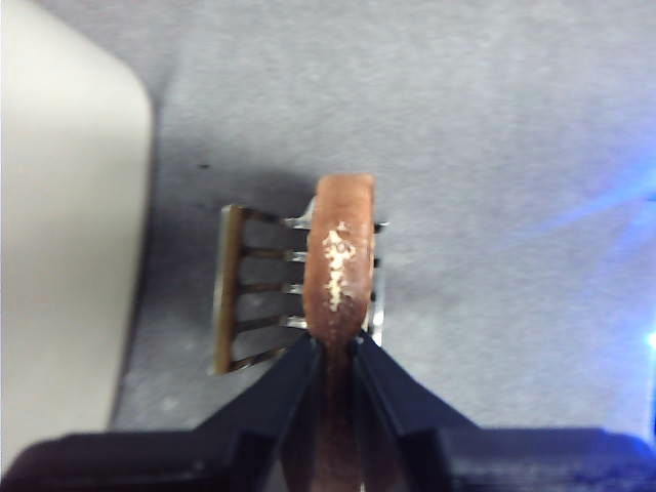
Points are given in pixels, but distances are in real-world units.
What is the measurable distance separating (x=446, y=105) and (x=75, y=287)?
21.3 centimetres

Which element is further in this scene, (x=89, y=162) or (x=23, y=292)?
(x=89, y=162)

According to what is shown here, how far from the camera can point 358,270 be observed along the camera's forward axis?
0.394ft

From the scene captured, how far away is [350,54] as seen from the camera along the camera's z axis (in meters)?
0.273

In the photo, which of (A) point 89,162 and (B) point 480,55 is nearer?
(A) point 89,162

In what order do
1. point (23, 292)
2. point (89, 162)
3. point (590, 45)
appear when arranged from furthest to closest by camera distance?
point (590, 45) → point (89, 162) → point (23, 292)

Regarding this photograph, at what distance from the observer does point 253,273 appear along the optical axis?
27.7 cm

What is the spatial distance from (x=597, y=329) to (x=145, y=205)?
0.257m

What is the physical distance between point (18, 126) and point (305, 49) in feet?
0.522

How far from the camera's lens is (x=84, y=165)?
0.220 metres

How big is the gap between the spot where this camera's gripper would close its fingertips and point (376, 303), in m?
0.142

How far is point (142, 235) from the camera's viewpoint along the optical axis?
273 millimetres

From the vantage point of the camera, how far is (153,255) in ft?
0.959

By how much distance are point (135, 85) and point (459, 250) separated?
0.204 metres

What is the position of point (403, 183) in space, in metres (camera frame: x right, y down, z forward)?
(0.038, -0.036, 0.264)

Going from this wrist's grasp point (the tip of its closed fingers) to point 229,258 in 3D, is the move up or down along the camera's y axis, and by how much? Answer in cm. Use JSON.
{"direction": "up", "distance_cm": 2.4}

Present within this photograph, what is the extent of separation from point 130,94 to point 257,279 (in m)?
0.123

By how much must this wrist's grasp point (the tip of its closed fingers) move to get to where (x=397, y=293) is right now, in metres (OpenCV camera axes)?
(0.034, -0.003, 0.139)

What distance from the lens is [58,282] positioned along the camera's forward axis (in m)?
0.211

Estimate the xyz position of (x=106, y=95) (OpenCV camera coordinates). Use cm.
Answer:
(-11.4, -7.5, 23.3)

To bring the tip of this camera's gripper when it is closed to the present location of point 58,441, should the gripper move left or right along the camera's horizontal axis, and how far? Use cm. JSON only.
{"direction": "left", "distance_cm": 3.5}

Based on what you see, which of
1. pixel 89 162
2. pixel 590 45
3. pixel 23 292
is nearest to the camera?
pixel 23 292

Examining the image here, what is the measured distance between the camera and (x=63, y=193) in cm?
20.8

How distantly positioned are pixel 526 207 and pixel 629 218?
5.1 centimetres

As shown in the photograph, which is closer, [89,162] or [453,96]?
[89,162]

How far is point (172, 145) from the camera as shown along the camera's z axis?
0.957 feet

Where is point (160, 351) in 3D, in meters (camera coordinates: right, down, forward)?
(-0.109, 0.065, 0.290)
